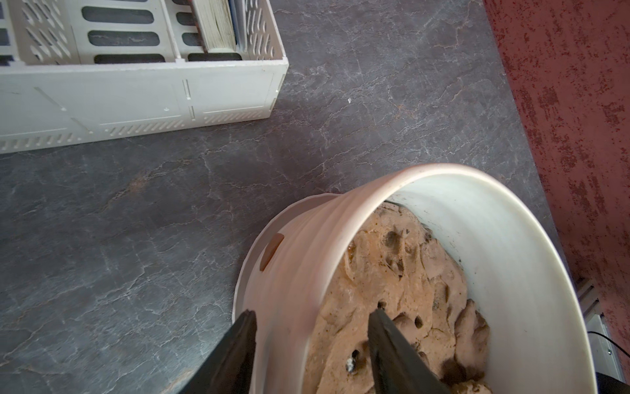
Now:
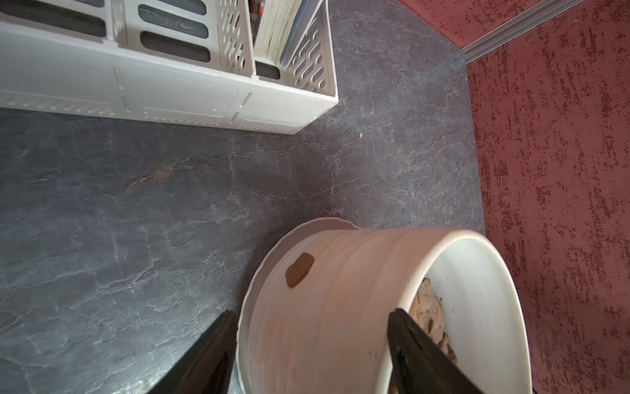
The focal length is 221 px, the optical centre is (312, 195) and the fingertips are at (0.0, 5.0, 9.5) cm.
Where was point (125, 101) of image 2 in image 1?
[79, 122]
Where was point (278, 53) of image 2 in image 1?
[231, 37]
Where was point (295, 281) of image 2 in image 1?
[264, 264]
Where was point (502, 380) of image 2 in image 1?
[549, 348]
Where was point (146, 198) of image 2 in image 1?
[127, 210]
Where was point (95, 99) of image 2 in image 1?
[52, 128]
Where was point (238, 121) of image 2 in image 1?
[200, 117]
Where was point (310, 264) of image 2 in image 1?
[278, 243]
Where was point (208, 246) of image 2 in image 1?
[196, 246]
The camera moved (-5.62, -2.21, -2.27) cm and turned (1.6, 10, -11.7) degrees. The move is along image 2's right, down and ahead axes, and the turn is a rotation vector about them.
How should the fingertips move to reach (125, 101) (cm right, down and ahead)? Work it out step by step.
Same point in image 1: (79, 122)
Lens distortion: small
Without the rotation = (79, 122) rotated by (-1.6, -10, 11.7) degrees = (9, 53)
Disparity in x = 9 - 125 = -116 px
Pixels from centre = 9 - 312 = -303 px
Depth = (focal length * move right - pixels from centre * move ahead) / disparity = (221 * (-5.62) - (-303) * (-2.27)) / (-116) = (-1242.02 - 687.81) / (-116) = -1929.83 / (-116) = 16.6 cm
Right of the camera: about -14.1 cm
Down from the camera: about -6.6 cm
From the fingertips = (right, down, depth) - fingertips = (-14.1, -6.6, 16.6) - (0.0, 5.0, 9.5) = (-14.1, -11.6, 7.1) cm
Between the fingers? no
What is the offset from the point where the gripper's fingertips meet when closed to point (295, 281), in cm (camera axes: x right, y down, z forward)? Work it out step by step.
Same point in image 1: (264, 264)
Lens distortion: small
Without the rotation = (264, 264) rotated by (-1.6, -10, 11.7) degrees = (206, 259)
Disparity in x = 206 - 295 = -89 px
Pixels from centre = 206 - 312 = -106 px
Depth = (focal length * move right - pixels from centre * move ahead) / disparity = (221 * (-5.62) - (-106) * (-2.27)) / (-89) = (-1242.02 - 240.62) / (-89) = -1482.64 / (-89) = 16.7 cm
Right of the camera: about -1.3 cm
Down from the camera: about 6.1 cm
From the fingertips = (right, down, depth) - fingertips = (-1.3, 6.1, 16.7) - (0.0, 5.0, 9.5) = (-1.3, 1.1, 7.2) cm
Between the fingers? no
